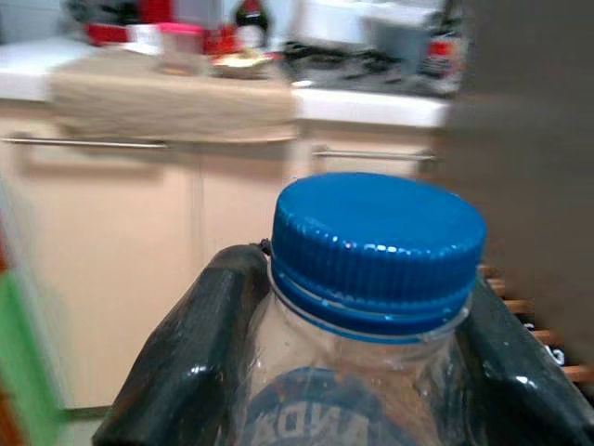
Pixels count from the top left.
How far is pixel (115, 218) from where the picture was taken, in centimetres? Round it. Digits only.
62

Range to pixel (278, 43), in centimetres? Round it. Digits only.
97

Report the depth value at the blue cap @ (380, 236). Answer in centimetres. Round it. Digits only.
6

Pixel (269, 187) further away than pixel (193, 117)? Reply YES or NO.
YES

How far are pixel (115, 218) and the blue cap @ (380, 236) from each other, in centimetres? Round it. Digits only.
64

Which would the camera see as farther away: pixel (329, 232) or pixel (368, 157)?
pixel (368, 157)

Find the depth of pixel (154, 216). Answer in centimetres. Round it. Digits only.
62

